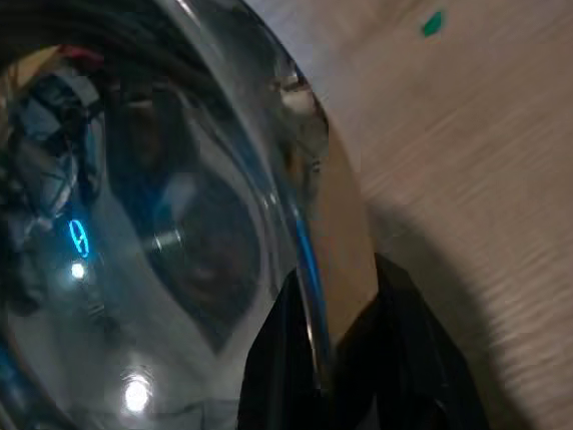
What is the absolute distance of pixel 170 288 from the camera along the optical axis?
138mm

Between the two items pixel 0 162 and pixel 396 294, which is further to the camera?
pixel 0 162

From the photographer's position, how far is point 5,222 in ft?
0.52

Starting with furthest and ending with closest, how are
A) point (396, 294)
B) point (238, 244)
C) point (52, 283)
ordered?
point (52, 283) → point (238, 244) → point (396, 294)

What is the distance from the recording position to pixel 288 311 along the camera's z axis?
71 mm

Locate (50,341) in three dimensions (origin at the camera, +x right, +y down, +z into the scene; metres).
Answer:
(-0.102, 0.055, 0.179)

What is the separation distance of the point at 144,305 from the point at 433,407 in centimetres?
10.9

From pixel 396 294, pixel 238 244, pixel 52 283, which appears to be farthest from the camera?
pixel 52 283

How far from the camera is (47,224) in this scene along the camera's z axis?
157 millimetres

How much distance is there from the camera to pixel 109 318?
15.4cm

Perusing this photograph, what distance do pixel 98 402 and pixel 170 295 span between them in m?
0.06

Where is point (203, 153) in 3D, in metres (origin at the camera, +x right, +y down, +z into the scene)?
(-0.024, -0.018, 0.120)

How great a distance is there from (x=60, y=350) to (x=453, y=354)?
0.512ft

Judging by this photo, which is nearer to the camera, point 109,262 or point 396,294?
point 396,294

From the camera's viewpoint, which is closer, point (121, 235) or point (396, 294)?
point (396, 294)

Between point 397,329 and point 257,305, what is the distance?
0.06m

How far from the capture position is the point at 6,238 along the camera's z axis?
0.16 metres

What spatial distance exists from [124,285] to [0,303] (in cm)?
5.5

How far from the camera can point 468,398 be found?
2.50 inches

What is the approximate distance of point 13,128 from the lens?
145 millimetres

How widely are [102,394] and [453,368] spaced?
0.444 feet

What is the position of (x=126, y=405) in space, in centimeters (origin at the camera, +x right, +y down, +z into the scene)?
(-5.8, 6.9, 14.9)

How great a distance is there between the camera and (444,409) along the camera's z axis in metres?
0.06
